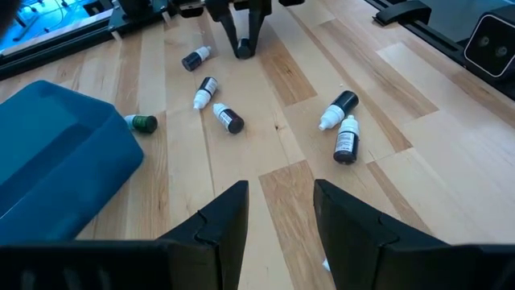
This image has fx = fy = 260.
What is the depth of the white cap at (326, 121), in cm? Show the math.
Actual size ≈ 2.8 cm
Opposite edges: (319, 129), (340, 108)
Size in the image = √((340 - 319)² + (129 - 108)²) = 30 px
Distance = focal length · actual size / size in the image = 260 · 2.8 / 30 = 24.3 cm
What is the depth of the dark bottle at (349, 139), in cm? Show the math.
Actual size ≈ 1.8 cm
Opposite edges: (337, 137), (358, 141)
Size in the image = √((358 - 337)² + (141 - 137)²) = 21 px
Distance = focal length · actual size / size in the image = 260 · 1.8 / 21 = 22.3 cm
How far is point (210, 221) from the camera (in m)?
0.07
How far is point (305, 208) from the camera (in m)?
0.21
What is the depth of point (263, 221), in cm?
21.1
